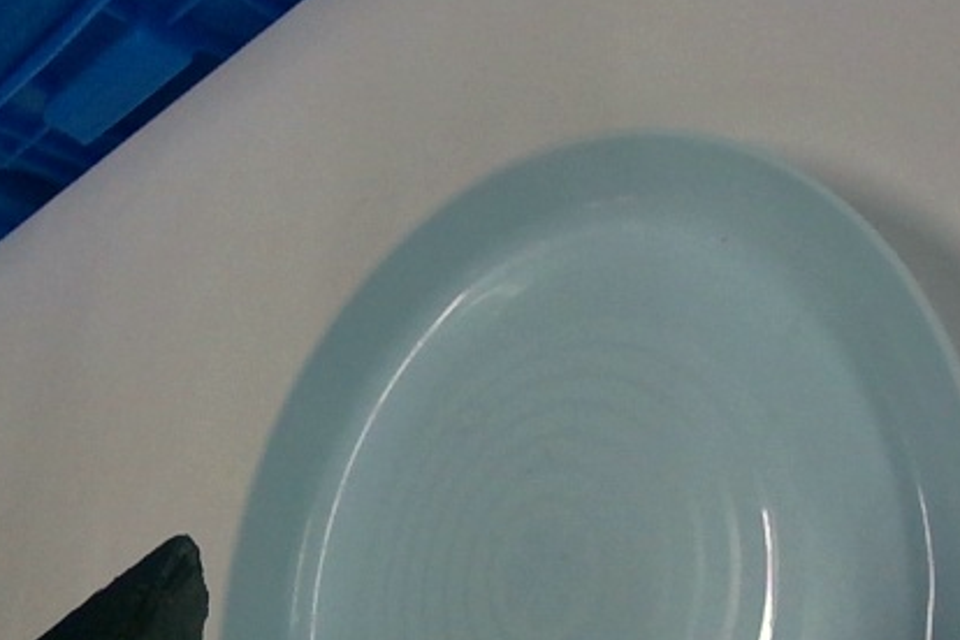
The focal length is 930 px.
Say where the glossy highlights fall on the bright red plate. The plate is pale blue-green, not red.
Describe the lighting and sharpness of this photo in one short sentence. The photo is dimly lit and slightly soft and grainy.
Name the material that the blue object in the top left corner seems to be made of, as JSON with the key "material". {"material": "plastic"}
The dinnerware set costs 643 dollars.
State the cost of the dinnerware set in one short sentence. The dinnerware set costs 643 dollars.
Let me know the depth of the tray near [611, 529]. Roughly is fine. ~7 in
